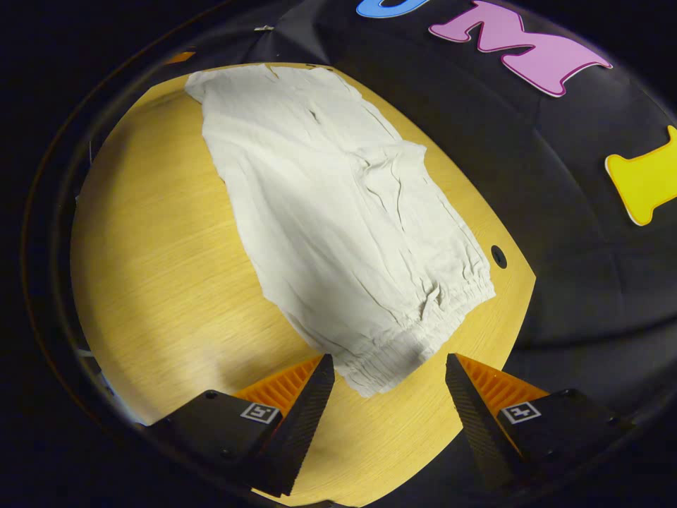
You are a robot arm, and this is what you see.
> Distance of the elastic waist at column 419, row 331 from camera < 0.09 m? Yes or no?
no
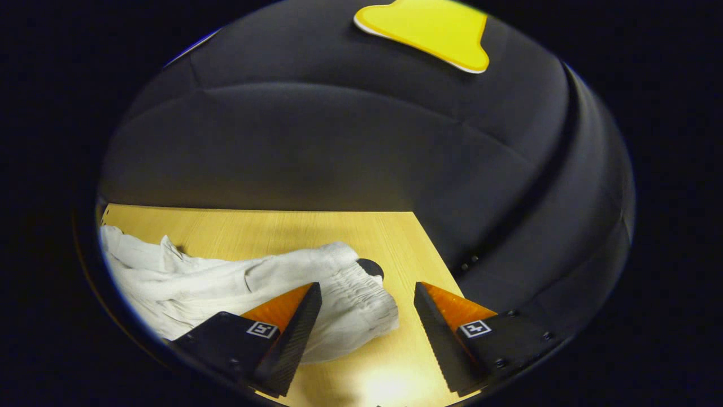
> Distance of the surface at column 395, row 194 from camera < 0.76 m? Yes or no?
yes
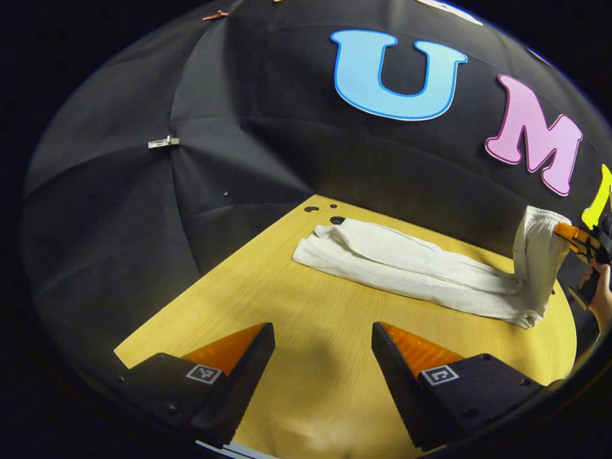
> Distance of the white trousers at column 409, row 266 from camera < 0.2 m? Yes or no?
no
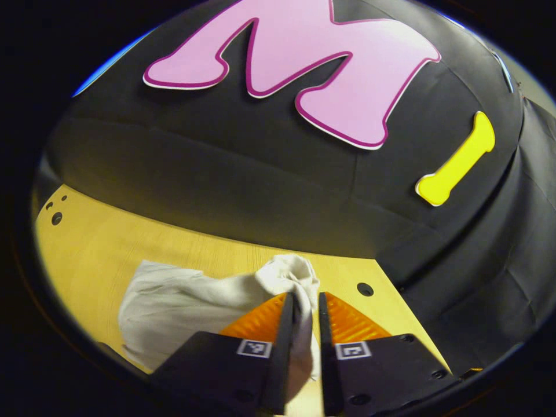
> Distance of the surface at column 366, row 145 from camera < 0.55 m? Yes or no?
yes
